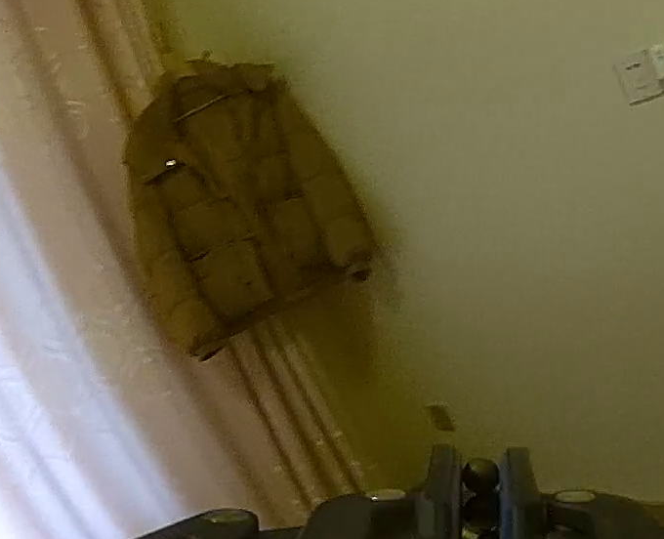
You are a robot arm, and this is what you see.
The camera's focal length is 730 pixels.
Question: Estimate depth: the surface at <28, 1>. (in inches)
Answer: 73.6 inches.

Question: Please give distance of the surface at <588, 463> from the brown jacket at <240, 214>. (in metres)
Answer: 1.114 metres.

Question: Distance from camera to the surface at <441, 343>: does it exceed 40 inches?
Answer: Yes.

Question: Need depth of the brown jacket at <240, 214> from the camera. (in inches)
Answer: 75.1 inches.

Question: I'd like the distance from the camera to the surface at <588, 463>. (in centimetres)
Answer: 175.1 centimetres.

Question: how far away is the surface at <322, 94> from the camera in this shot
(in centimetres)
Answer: 189.9 centimetres.

